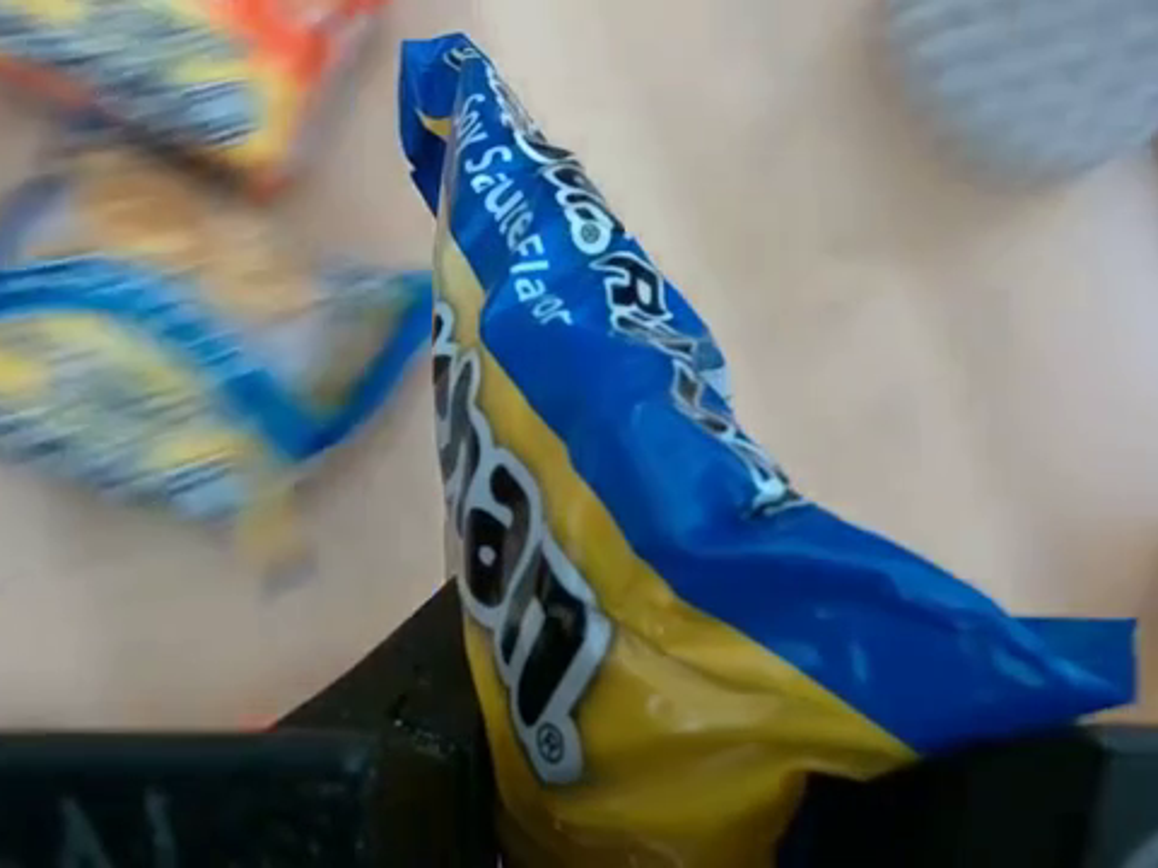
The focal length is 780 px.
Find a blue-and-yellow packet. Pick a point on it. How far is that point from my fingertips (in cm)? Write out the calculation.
Where the fingertips would meet: pixel (588, 573), depth ≈ 10.9 cm
Blue-and-yellow packet: pixel (148, 353), depth ≈ 21.2 cm
Ahead = object depth - fingertip depth = 21.2 - 10.9 = 10.3 cm
Right of the fingertips ≈ -11.0 cm
Down from the fingertips ≈ -4.2 cm
Distance = √(ahead² + right² + down²) = √(10.3² + (-11.0)² + (-4.2)²) = 15.6 cm
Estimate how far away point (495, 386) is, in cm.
7.6
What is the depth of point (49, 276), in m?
0.218
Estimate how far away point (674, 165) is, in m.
0.310
